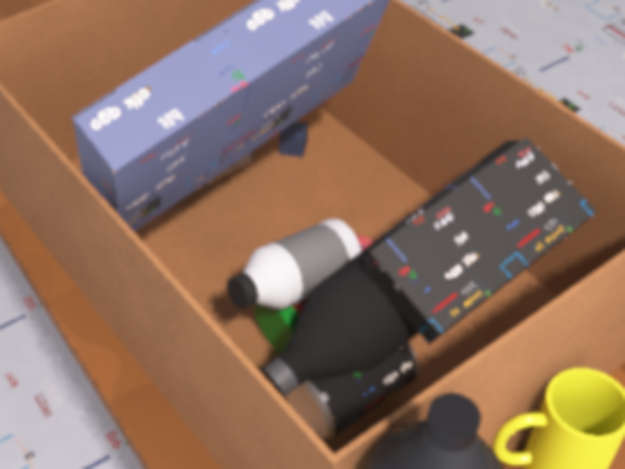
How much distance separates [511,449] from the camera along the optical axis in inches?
34.73

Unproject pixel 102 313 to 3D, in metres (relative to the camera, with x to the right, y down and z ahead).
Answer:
(-0.218, 0.082, 0.961)

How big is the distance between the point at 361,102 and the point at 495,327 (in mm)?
321

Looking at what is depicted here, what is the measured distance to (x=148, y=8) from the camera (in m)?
1.065

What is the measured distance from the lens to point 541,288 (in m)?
1.010

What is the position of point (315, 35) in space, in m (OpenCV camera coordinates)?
(0.003, -0.167, 0.788)

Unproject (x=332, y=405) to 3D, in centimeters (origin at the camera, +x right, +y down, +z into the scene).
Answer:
(1.7, 15.1, 83.1)

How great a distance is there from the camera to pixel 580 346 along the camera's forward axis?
82.1 centimetres

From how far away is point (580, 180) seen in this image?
89.7cm

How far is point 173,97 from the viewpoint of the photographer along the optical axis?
749 millimetres

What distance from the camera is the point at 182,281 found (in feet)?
3.292

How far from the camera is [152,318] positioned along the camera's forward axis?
32.00 inches

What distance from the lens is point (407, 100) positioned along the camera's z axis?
105.0cm

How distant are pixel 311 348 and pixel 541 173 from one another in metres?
0.243
